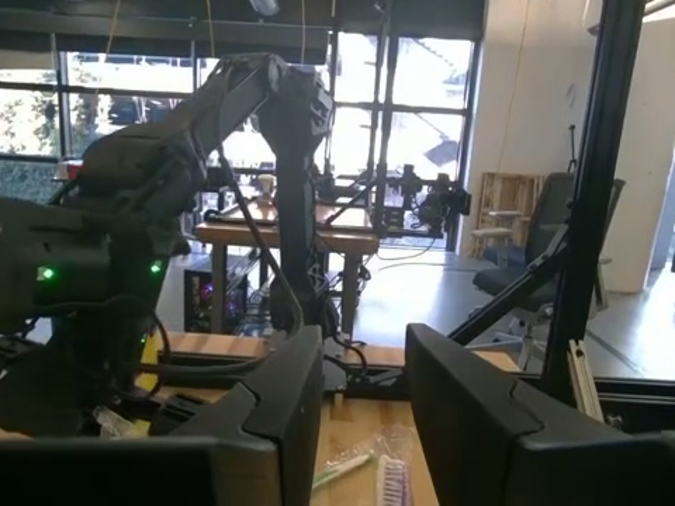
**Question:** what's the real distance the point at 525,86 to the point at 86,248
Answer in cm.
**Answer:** 481.7 cm

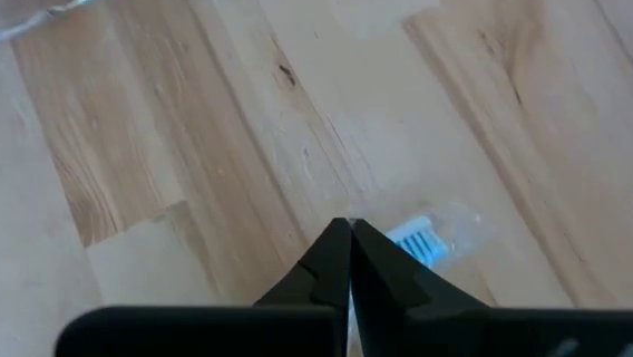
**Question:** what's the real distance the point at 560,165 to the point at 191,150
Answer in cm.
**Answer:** 14.4 cm

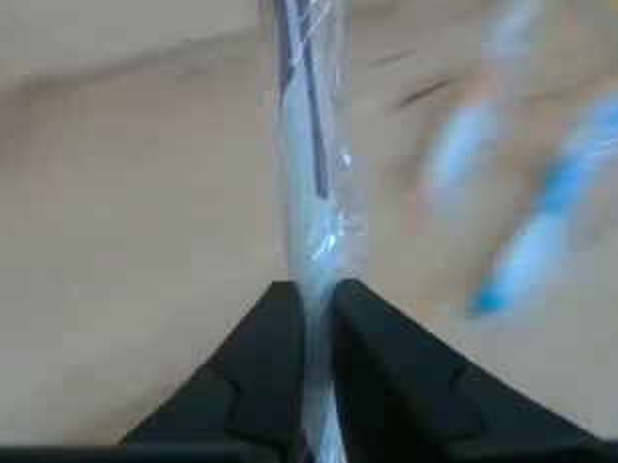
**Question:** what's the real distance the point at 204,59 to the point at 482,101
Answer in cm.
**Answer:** 14.7 cm

